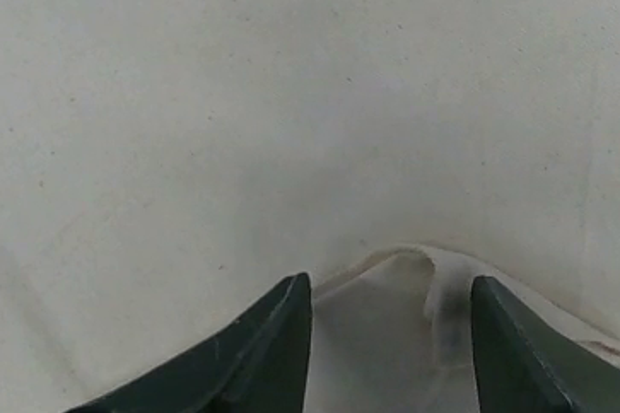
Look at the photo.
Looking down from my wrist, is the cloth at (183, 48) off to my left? yes
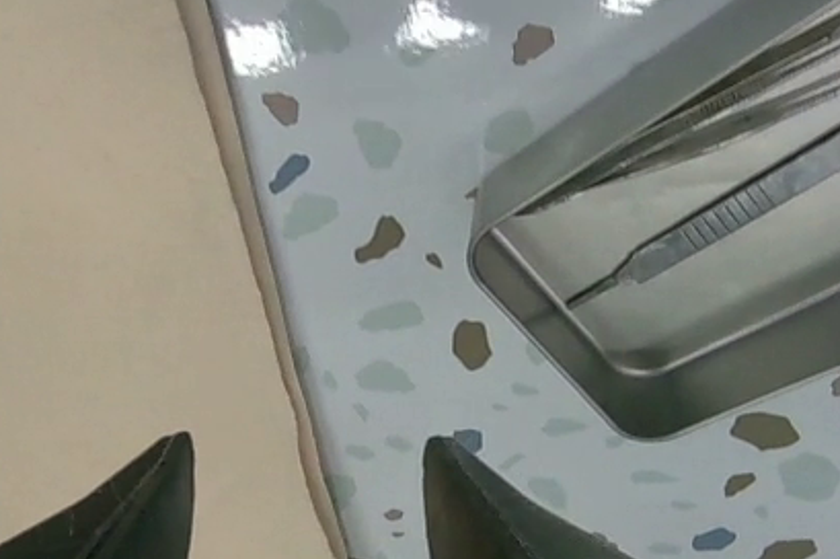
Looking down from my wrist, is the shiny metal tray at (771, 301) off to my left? no
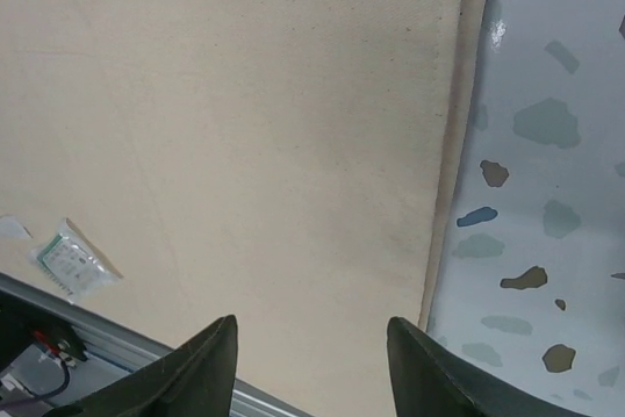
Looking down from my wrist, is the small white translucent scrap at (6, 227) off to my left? yes
